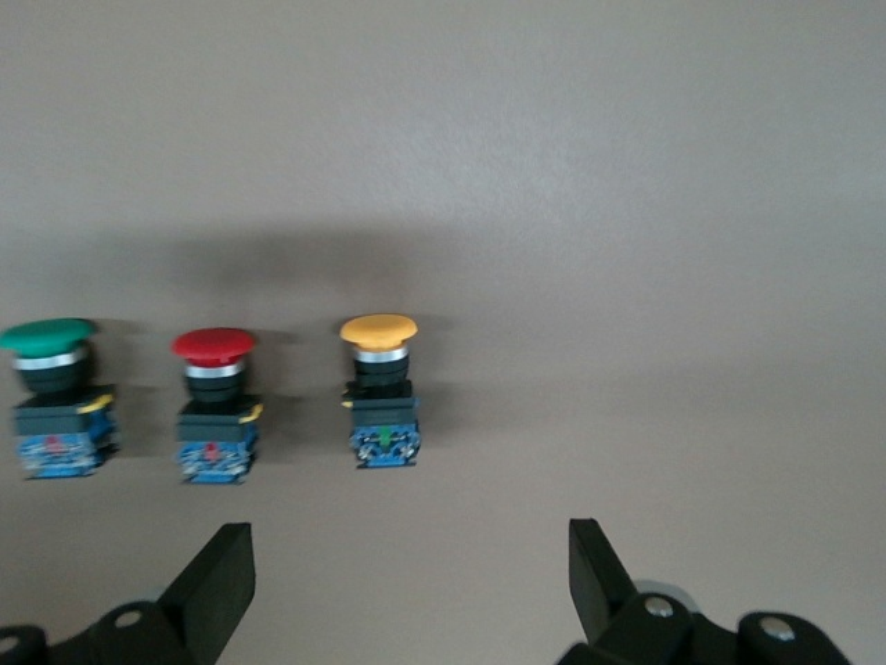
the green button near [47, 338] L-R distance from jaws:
18.6 cm to the left.
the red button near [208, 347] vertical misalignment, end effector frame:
4.1 cm up.
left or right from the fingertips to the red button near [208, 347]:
Left.
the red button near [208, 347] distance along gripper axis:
11.5 cm.
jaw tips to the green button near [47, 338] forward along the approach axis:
10.7 cm.
